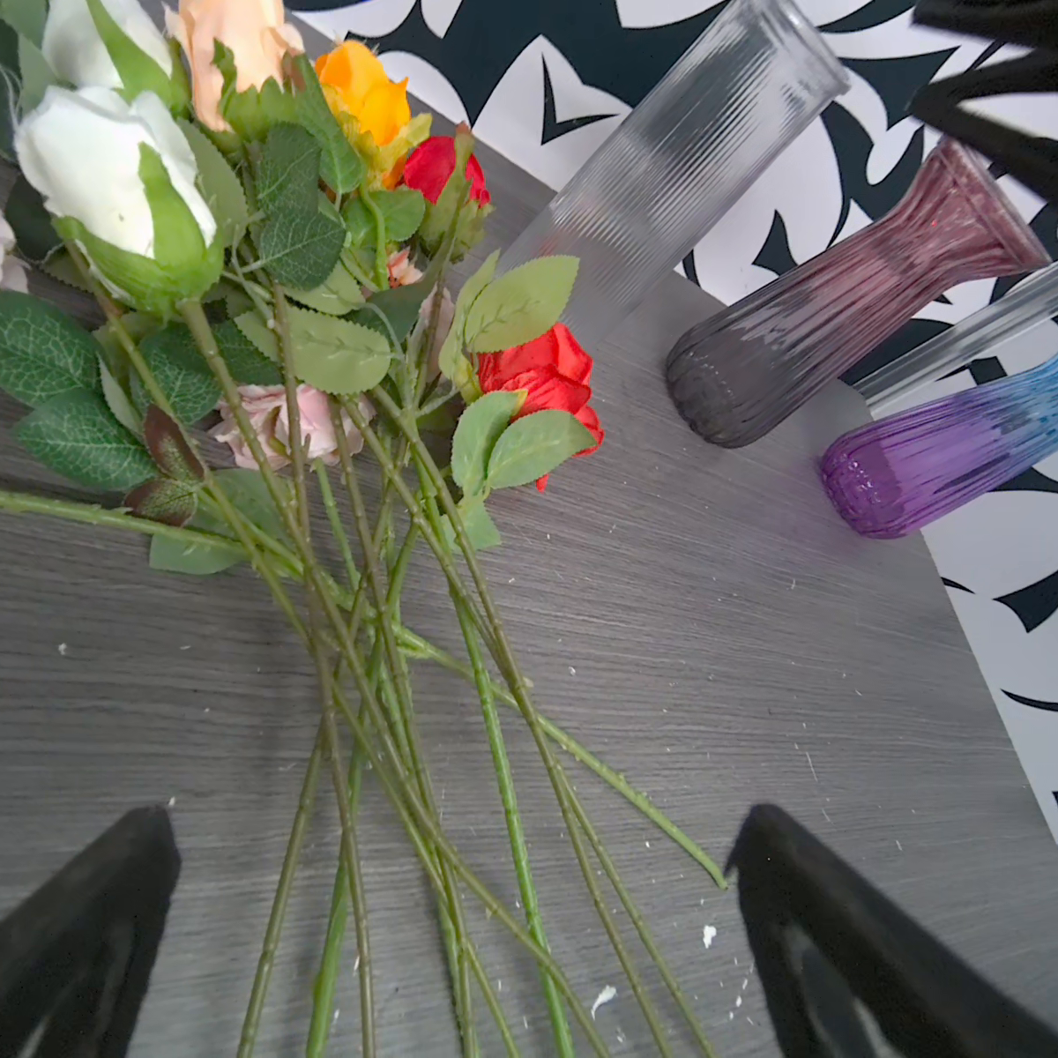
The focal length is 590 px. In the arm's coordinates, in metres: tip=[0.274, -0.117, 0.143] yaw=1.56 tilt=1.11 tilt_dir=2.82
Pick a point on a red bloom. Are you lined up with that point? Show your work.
Red bloom: pixel (546, 365)
Spot straight below the gripper: (219, 875)
Error right in the image ≈ 0.103 m
Error up in the image ≈ 0.205 m
Image right, in the arm's axes = (cos(yaw), sin(yaw)) = (cos(1.56), sin(1.56)) = (0.011, 1.000)
Image up, in the arm's axes = (-sin(yaw), cos(yaw)) = (-1.000, 0.011)
Move = error right * image right + error up * image up = 0.103 * (0.011, 1.000) + 0.205 * (-1.000, 0.011) = (-0.204, 0.105) m
Goal = tip + move = (0.274, -0.117) + (-0.204, 0.105) = (0.070, -0.012) m
Length of the move = sqrt((-0.204)^2 + 0.105^2) = 0.229 m
Lined up (within 0.02 m)? 0.229 >= 0.02, so no
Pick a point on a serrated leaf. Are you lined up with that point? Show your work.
Serrated leaf: pixel (76, 438)
Spot straight below the gripper: (219, 875)
Error right in the image ≈ -0.075 m
Error up in the image ≈ 0.109 m
Image right, in the arm's axes = (cos(yaw), sin(yaw)) = (cos(1.56), sin(1.56)) = (0.011, 1.000)
Image up, in the arm's axes = (-sin(yaw), cos(yaw)) = (-1.000, 0.011)
Move = error right * image right + error up * image up = -0.075 * (0.011, 1.000) + 0.109 * (-1.000, 0.011) = (-0.110, -0.074) m
Goal = tip + move = (0.274, -0.117) + (-0.110, -0.074) = (0.164, -0.191) m
Length of the move = sqrt((-0.110)^2 + (-0.074)^2) = 0.133 m
Lined up (within 0.02 m)? 0.133 >= 0.02, so no
